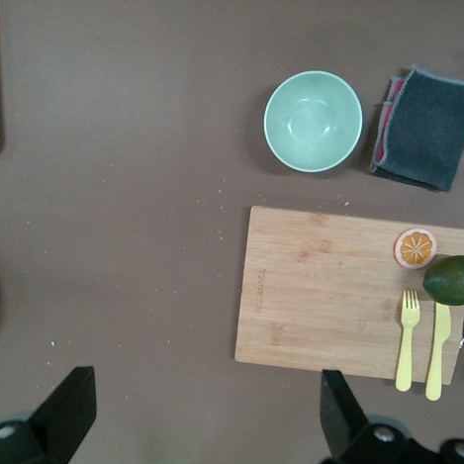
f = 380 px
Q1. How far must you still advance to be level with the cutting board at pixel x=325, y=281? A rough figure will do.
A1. 15in.

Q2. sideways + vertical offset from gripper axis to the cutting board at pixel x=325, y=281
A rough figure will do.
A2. Right by 6in, down by 2in.

